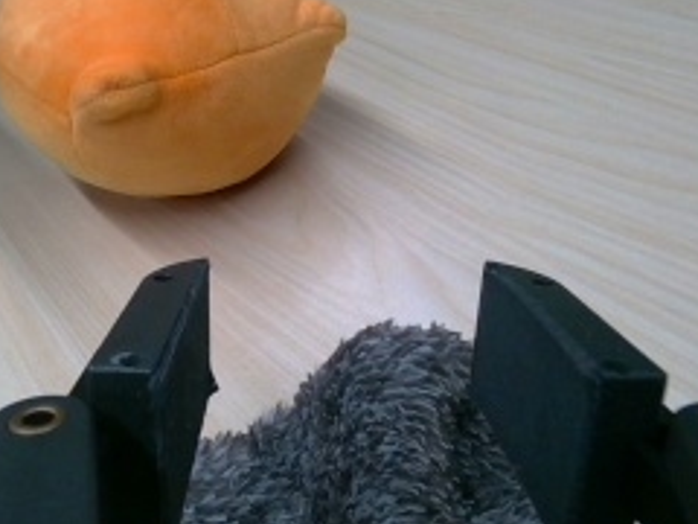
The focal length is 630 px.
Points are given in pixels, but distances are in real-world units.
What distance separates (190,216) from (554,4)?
253 millimetres

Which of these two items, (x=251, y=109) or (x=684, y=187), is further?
(x=684, y=187)

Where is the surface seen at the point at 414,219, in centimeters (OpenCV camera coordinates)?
(2.5, -1.6, 25.2)

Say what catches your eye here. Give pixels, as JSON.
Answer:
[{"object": "grey furry cloth", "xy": [364, 493]}]

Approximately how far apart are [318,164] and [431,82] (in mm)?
84

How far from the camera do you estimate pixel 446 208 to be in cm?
25.6

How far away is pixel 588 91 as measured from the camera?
309mm

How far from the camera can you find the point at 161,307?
0.281 feet

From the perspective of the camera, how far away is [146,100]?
0.664ft

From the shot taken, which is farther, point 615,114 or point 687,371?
point 615,114

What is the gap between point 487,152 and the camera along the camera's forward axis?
0.280 m

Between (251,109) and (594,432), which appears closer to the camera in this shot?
(594,432)

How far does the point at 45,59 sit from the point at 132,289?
0.288ft

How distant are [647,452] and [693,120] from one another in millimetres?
256

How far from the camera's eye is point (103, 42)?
20.1 centimetres

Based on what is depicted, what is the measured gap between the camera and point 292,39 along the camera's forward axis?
223mm

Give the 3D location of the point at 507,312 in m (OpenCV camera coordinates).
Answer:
(0.022, 0.007, 0.090)

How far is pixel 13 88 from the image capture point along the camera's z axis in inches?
8.52
